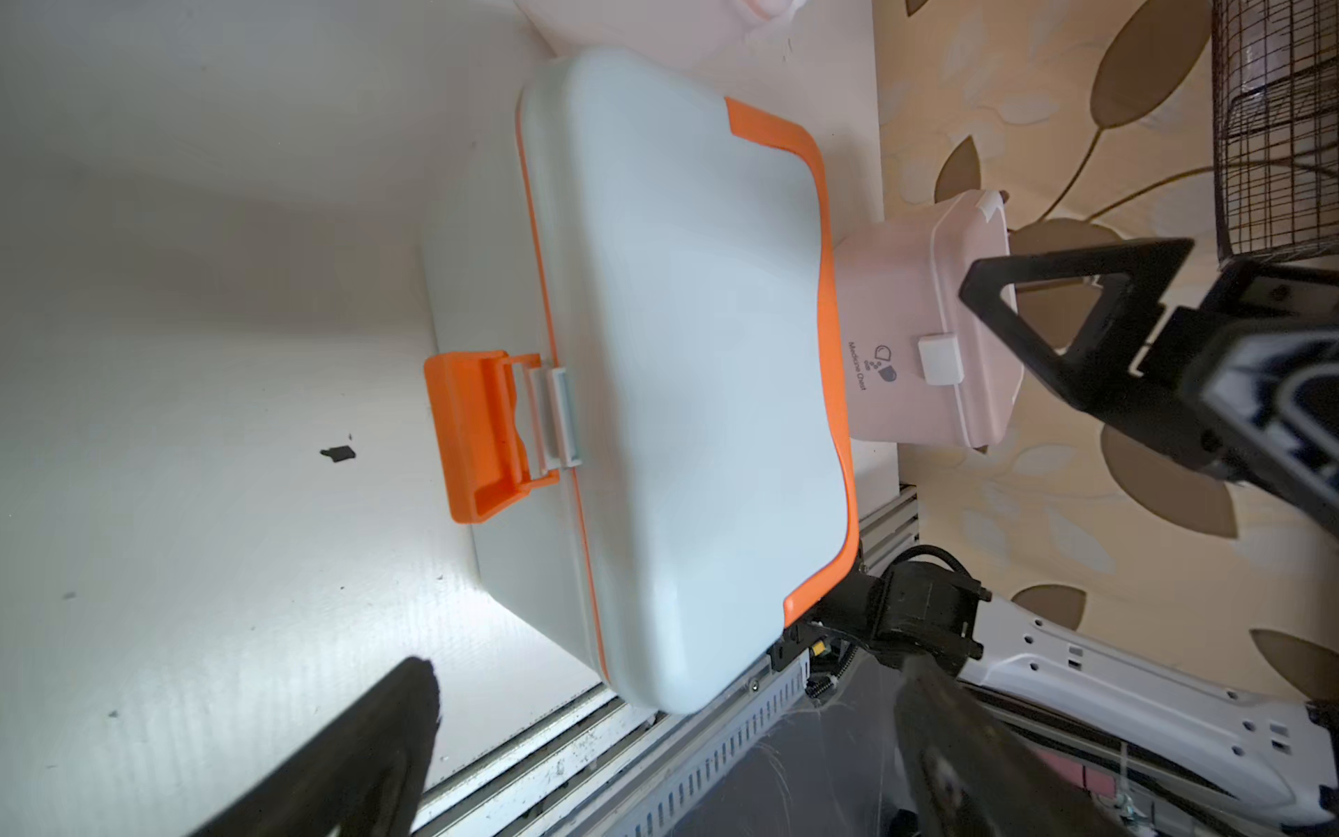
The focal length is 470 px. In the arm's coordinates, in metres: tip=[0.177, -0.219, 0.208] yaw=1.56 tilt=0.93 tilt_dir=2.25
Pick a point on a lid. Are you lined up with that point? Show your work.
Lid: pixel (676, 187)
Where the gripper would land, going straight down: (387, 546)
Offset right in the image ≈ 0.045 m
Offset up in the image ≈ 0.128 m
Image right, in the arm's axes = (cos(yaw), sin(yaw)) = (cos(1.56), sin(1.56)) = (0.011, 1.000)
Image up, in the arm's axes = (-sin(yaw), cos(yaw)) = (-1.000, 0.011)
Move = offset right * image right + offset up * image up = 0.045 * (0.011, 1.000) + 0.128 * (-1.000, 0.011) = (-0.128, 0.046) m
Target = tip + move = (0.177, -0.219) + (-0.128, 0.046) = (0.049, -0.173) m
Distance to move = sqrt((-0.128)^2 + 0.046^2) = 0.136 m
Lined up (within 0.02 m)? 0.136 >= 0.02, so no
